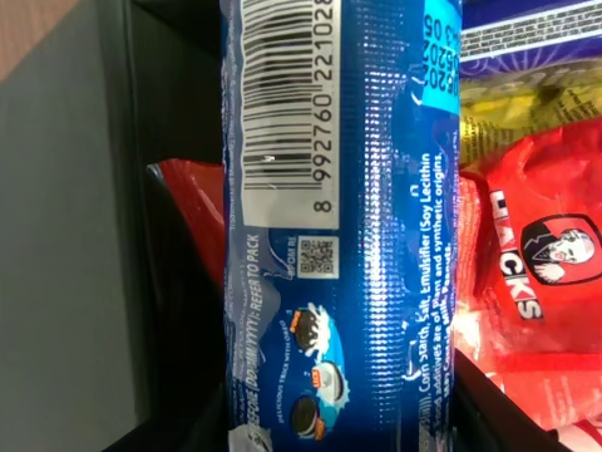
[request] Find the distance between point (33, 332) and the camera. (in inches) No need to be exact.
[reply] 9 inches
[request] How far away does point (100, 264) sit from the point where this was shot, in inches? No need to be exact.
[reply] 8 inches
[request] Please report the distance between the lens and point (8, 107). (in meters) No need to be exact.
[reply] 0.22 meters
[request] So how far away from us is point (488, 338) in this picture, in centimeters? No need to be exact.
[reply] 10 centimeters
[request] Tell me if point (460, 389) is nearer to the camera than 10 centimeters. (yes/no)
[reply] yes
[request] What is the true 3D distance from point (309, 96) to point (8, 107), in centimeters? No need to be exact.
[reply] 22 centimeters
